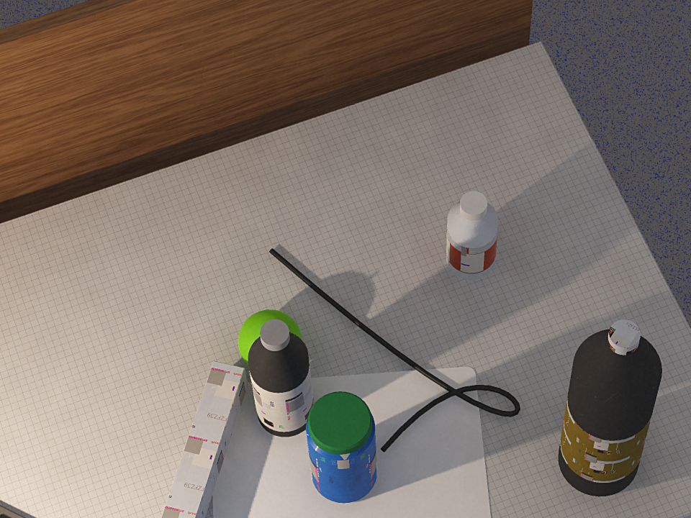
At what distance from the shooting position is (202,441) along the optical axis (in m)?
2.14

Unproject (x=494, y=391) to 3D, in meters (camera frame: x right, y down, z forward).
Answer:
(0.166, 0.147, 2.200)

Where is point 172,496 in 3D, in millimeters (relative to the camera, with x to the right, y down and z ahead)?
(-184, 252, 2108)

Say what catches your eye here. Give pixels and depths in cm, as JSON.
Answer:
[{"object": "jar", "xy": [342, 447], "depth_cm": 201.9}]

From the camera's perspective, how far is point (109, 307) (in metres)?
2.27

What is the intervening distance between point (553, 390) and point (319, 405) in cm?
30.5

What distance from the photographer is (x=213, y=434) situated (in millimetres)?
2141

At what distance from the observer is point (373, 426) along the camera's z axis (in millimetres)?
2049

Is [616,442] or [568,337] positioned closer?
[616,442]

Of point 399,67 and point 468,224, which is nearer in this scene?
point 468,224

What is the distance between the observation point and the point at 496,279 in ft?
7.46

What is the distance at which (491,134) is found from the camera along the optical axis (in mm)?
2365

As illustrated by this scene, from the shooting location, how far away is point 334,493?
6.954 ft

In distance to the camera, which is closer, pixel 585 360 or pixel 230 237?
pixel 585 360

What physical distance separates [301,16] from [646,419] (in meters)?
0.64

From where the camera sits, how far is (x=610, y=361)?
6.270 ft

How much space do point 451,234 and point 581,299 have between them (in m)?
0.17

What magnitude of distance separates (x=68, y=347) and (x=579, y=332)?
1.902ft
